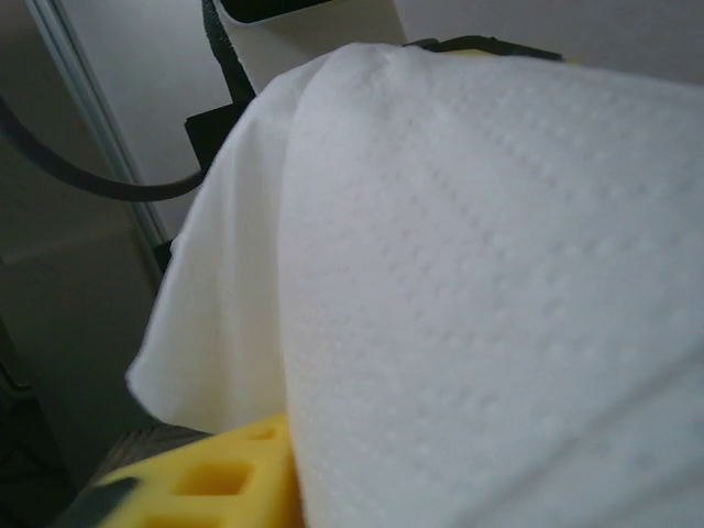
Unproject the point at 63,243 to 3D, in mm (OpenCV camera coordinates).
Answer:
(-1121, -92, 1670)

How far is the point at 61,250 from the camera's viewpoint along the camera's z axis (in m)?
1.683

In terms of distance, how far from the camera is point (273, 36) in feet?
0.580

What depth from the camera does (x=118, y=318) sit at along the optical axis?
70.19 inches

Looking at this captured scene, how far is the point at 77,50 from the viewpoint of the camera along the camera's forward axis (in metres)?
0.684

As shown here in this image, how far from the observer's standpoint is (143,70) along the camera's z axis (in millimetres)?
681

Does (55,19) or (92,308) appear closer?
(55,19)

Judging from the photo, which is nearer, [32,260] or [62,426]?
[32,260]

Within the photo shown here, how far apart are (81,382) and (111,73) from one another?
173.2 centimetres

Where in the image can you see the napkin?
[495, 276]

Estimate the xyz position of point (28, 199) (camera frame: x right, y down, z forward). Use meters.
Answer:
(-1.207, -0.253, 1.601)

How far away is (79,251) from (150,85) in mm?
1255

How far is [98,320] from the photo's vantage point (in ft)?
5.913

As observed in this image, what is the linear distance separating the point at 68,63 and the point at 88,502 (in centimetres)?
83.9

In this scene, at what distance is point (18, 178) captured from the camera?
1.571 m

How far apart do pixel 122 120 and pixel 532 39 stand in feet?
2.084

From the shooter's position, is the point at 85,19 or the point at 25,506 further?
the point at 25,506

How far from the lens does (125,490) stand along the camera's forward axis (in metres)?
0.060
